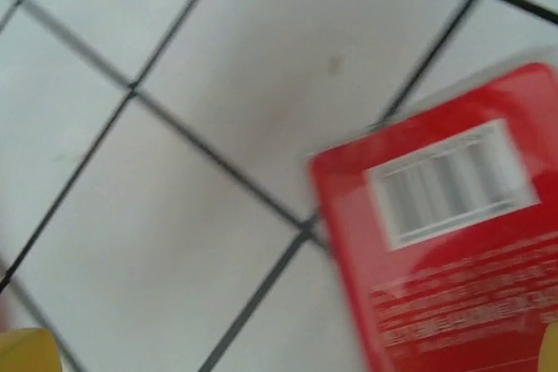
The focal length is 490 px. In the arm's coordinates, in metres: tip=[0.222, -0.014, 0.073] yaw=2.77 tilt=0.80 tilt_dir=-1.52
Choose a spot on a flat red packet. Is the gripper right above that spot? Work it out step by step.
Flat red packet: pixel (487, 265)
Where the gripper would land: (377, 330)
Gap right in the picture ≈ 0.033 m
Gap up in the picture ≈ 0.017 m
Picture right, in the arm's axes = (cos(yaw), sin(yaw)) = (cos(2.77), sin(2.77)) = (-0.932, 0.363)
Picture up, in the arm's axes = (-sin(yaw), cos(yaw)) = (-0.363, -0.932)
Move = gap right × picture right + gap up × picture up = 0.033 × (-0.932, 0.363) + 0.017 × (-0.363, -0.932) = (-0.037, -0.004) m
Goal = tip + move = (0.222, -0.014) + (-0.037, -0.004) = (0.185, -0.018) m
Distance to move = √((-0.037)² + (-0.004)²) = 0.037 m
Lined up (within 0.02 m)? 0.037 ≥ 0.02, so no
